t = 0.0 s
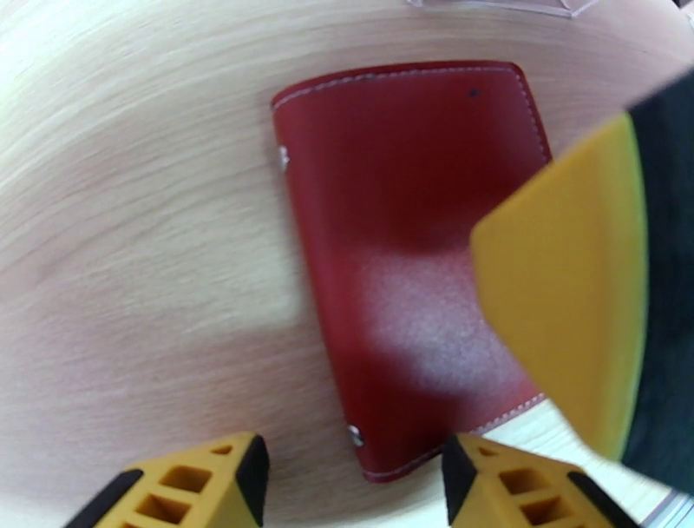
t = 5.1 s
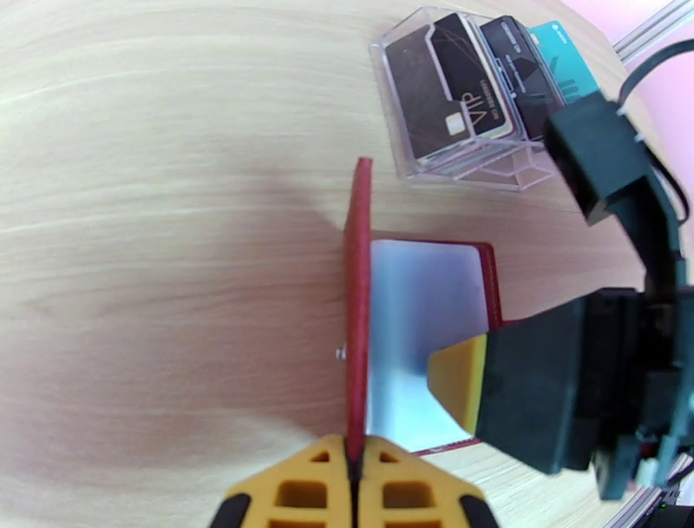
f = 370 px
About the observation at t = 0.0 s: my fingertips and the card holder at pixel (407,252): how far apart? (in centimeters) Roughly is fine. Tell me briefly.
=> 5cm.
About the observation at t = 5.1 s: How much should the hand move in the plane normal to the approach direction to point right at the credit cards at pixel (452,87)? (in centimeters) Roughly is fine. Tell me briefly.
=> 5cm right and 9cm up, roughly.
